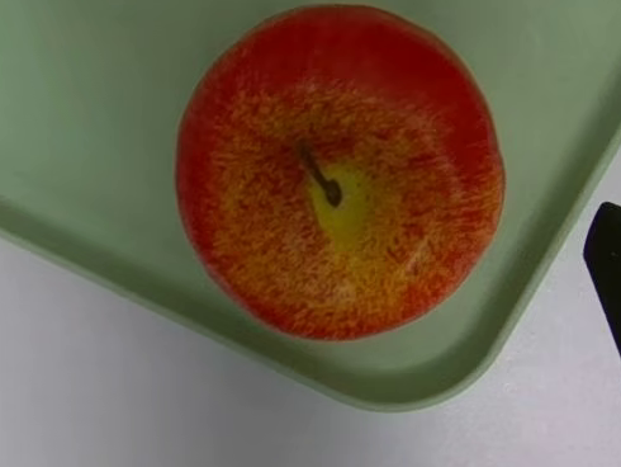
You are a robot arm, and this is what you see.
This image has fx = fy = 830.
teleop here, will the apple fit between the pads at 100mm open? yes
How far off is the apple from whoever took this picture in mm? 173
